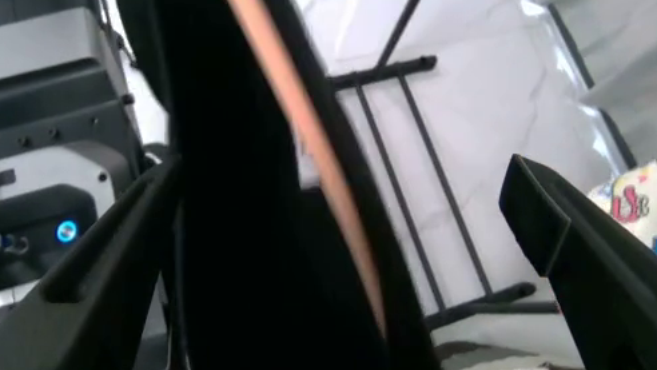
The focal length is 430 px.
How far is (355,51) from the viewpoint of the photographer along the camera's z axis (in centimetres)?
133.3

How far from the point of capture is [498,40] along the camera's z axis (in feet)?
4.72

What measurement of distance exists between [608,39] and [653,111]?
0.866 feet

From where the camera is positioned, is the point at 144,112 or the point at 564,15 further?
the point at 564,15

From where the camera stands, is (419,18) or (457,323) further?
(419,18)

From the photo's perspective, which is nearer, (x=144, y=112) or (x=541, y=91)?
(x=144, y=112)

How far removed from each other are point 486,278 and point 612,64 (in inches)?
31.11

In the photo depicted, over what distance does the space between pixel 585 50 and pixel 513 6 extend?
27.5cm

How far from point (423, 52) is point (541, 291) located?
2.581 feet

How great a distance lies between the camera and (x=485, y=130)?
4.392 ft

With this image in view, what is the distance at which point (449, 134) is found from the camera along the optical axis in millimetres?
1314

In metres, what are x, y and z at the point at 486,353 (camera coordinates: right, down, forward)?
(0.336, 0.357, 0.928)

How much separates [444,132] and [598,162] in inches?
20.12

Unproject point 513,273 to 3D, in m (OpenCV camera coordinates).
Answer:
(0.516, 0.246, 1.223)

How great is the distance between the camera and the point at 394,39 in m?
1.13

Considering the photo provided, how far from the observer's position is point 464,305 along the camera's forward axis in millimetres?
1168

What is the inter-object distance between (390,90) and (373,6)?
30.1 centimetres

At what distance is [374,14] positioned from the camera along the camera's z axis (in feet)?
4.54

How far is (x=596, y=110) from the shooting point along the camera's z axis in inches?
55.26

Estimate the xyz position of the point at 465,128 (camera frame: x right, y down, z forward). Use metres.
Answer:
(0.416, -0.171, 1.329)

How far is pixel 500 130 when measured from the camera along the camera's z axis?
134.7cm
